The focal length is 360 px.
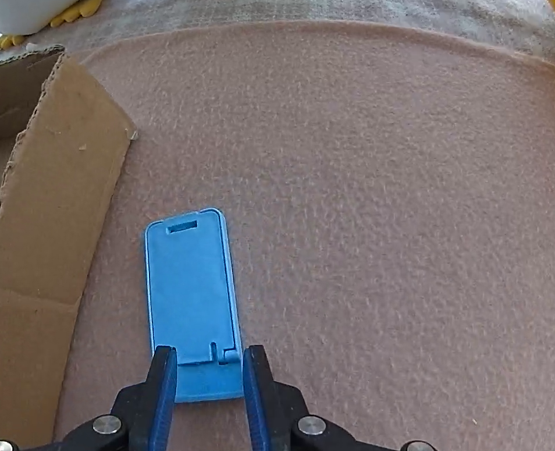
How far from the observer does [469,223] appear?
13.5 centimetres

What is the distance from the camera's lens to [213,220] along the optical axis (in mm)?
146

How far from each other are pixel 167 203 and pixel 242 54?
96mm

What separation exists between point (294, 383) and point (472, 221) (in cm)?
9.7

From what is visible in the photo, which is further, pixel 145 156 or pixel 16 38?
pixel 16 38

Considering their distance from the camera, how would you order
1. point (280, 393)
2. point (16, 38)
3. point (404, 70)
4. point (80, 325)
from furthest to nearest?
1. point (16, 38)
2. point (404, 70)
3. point (80, 325)
4. point (280, 393)

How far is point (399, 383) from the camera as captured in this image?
0.118 metres

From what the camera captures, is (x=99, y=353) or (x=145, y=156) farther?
(x=145, y=156)

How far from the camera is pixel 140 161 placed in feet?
0.554

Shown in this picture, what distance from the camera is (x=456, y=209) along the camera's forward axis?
13.8cm

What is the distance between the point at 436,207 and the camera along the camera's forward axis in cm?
14.0

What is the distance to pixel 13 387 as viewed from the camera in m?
0.098

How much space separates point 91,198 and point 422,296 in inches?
5.65

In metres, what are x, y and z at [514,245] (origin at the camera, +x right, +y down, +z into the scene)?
(0.102, 0.005, 0.129)

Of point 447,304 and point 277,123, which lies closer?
point 447,304

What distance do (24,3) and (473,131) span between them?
1.149 ft

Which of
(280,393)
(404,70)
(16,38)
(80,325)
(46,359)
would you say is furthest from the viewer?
(16,38)

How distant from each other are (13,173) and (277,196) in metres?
0.103

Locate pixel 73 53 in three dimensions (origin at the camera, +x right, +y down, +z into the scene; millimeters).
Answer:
(-146, -137, 219)

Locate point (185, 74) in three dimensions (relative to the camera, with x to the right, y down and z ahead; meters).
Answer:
(-0.049, -0.087, 0.187)

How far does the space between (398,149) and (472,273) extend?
2.39 inches

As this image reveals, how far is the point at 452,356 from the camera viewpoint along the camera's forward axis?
4.67 inches

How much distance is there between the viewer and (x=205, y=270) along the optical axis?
0.138 metres
